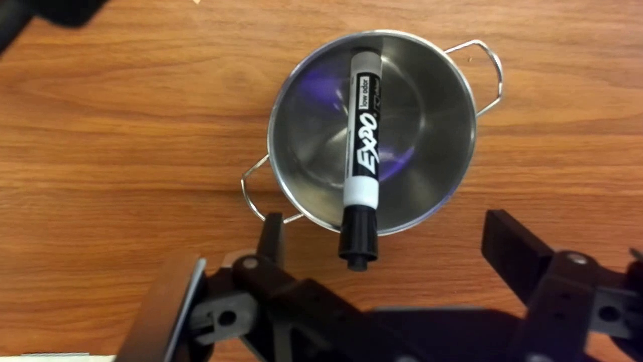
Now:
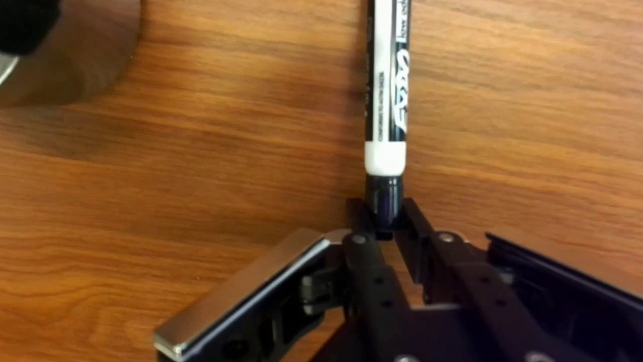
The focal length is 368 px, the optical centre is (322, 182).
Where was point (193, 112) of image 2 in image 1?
hidden
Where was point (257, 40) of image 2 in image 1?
[494, 131]
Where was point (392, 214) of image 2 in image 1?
on the gripper
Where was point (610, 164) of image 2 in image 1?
out of view
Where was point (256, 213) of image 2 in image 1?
hidden
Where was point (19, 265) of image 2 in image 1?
hidden
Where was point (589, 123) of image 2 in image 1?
out of view
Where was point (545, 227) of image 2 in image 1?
out of view
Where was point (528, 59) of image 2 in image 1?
out of view
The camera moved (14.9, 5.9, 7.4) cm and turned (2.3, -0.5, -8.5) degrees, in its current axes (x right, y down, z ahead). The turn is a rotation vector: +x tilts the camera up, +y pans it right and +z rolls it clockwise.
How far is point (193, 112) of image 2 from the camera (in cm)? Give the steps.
Same point in image 1: hidden, so can't triangulate
Depth ~ 17.8 cm
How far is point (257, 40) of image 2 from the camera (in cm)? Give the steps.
Same point in image 1: (494, 131)
Lens distortion: small
Without the rotation = (494, 131) rotated by (-2.3, 0.5, 8.5) degrees = (502, 172)
Disparity in x = 502 - 257 = 245 px
Pixels from centre = 502 - 322 = 180 px
Depth = (focal length * move right - pixels from centre * move ahead) / disparity = (368 * 14.9 - 180 * 7.4) / 245 = (5483.2 - 1332) / 245 = 4151.2 / 245 = 16.9 cm
